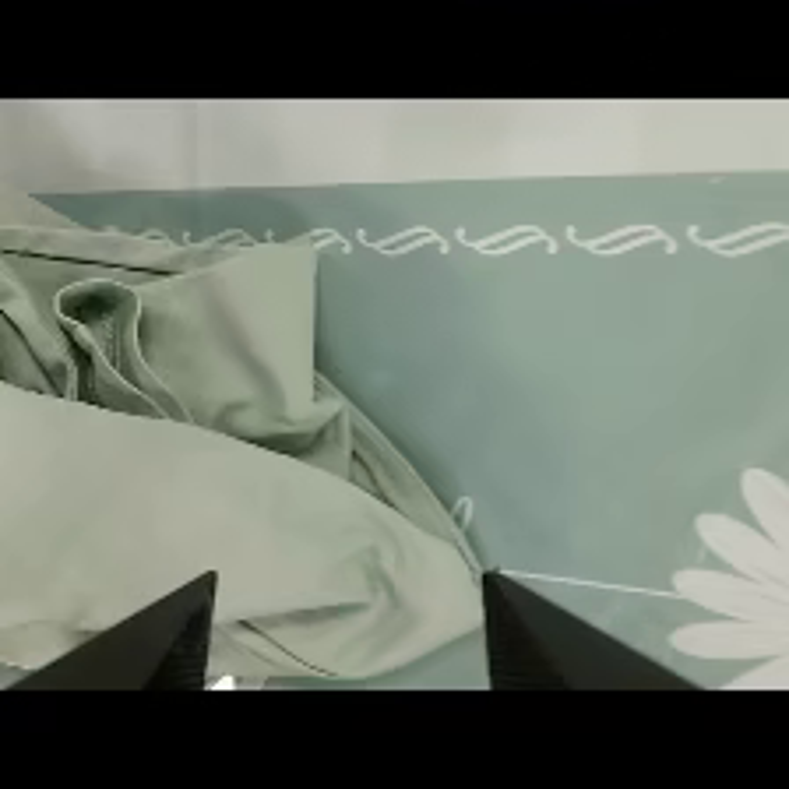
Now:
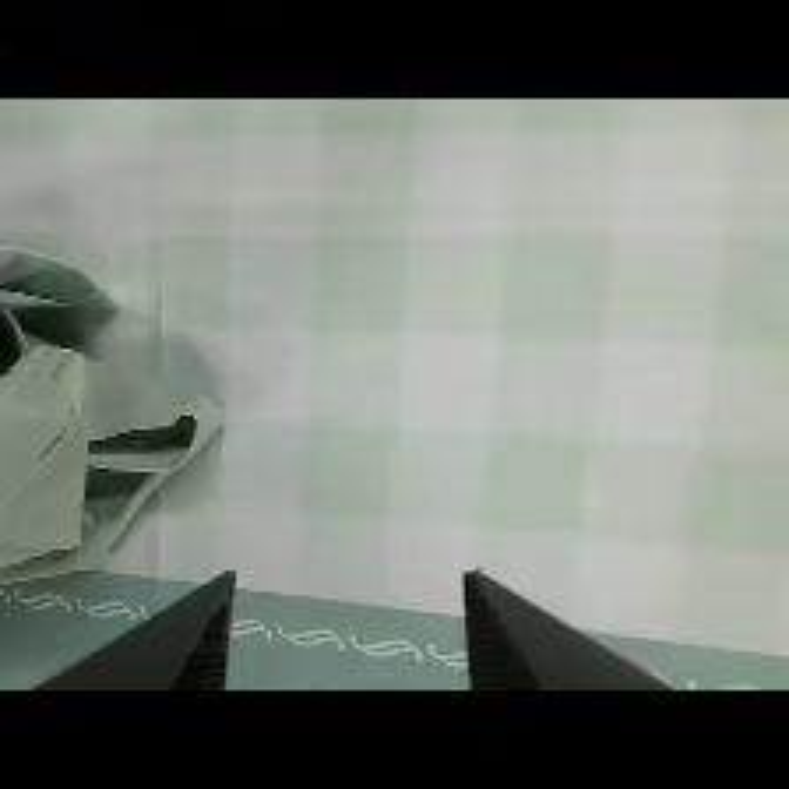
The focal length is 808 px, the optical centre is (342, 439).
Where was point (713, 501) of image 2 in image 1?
out of view
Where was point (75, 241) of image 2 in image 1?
out of view
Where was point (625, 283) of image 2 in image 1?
out of view
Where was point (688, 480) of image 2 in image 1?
out of view
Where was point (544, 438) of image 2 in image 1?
out of view
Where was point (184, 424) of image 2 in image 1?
out of view
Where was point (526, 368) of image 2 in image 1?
out of view
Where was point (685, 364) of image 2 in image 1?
out of view
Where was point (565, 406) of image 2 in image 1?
out of view
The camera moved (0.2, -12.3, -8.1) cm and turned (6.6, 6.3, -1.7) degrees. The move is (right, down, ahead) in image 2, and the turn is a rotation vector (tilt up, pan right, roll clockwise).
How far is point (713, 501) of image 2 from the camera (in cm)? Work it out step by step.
Same point in image 1: out of view, so can't triangulate
Estimated depth ≈ 31.3 cm
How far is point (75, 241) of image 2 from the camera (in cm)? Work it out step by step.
Same point in image 1: out of view, so can't triangulate
Estimated depth ≈ 36.8 cm
